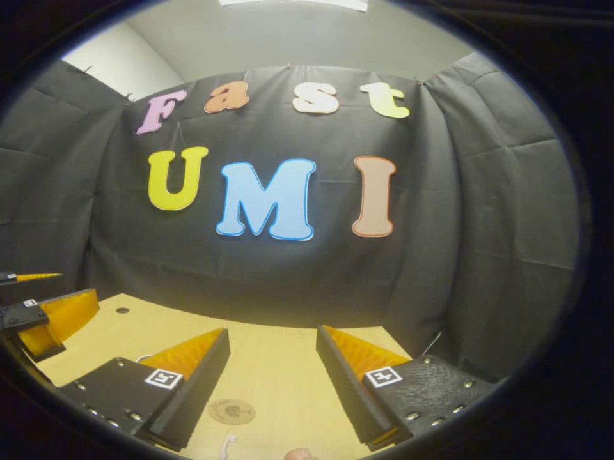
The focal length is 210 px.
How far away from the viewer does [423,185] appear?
25.83 inches

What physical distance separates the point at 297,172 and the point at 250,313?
1.973 feet

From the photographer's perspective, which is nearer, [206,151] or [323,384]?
[323,384]

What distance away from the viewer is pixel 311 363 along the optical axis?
0.446m

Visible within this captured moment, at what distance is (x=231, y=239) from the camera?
695 millimetres

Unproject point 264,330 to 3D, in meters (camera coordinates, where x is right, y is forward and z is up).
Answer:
(-0.133, 0.613, -0.390)

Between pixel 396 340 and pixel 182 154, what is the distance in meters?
1.212

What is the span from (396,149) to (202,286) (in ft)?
3.141

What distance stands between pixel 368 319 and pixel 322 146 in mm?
725

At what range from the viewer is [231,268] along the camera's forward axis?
0.691 metres

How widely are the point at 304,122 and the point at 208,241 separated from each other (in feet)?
2.074

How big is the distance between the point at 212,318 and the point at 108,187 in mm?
933

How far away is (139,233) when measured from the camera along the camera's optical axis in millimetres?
686

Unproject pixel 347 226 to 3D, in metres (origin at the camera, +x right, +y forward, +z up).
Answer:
(0.134, 0.663, 0.013)

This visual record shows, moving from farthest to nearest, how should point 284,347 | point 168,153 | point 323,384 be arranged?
point 168,153, point 284,347, point 323,384

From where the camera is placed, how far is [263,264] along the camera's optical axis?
26.89 inches

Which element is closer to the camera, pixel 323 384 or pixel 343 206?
pixel 323 384

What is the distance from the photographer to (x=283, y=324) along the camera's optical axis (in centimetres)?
67.6

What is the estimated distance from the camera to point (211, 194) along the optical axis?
0.704 metres

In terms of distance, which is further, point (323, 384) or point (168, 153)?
point (168, 153)

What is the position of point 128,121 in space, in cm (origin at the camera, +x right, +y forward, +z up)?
(-98.7, 67.5, 75.2)

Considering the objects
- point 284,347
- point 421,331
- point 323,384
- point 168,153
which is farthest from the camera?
point 168,153

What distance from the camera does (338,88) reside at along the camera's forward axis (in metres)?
0.709
